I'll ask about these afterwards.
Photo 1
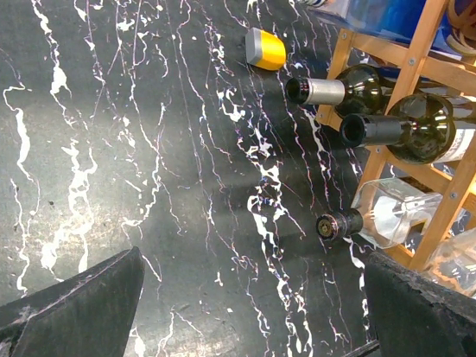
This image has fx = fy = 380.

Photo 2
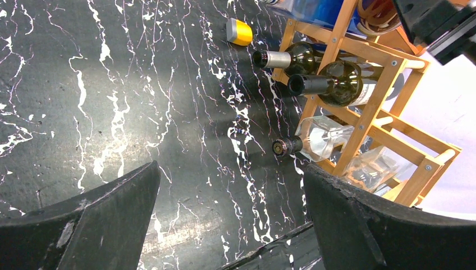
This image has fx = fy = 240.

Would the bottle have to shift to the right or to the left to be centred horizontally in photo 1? left
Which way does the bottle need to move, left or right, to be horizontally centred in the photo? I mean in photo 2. left
